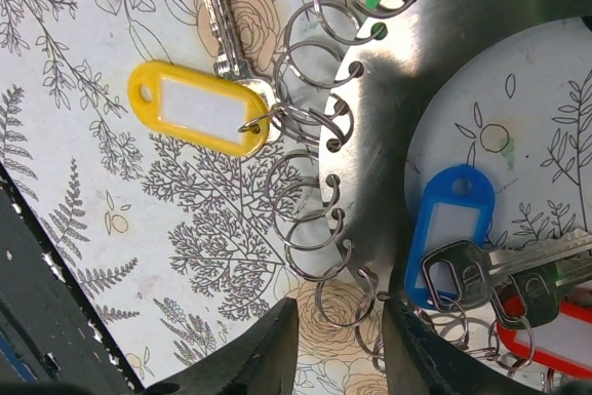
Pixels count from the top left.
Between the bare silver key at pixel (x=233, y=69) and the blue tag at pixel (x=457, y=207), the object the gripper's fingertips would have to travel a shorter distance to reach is the blue tag.
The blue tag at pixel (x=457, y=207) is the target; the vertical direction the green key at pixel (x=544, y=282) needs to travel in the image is up.
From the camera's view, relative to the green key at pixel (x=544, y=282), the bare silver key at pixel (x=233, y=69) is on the left.
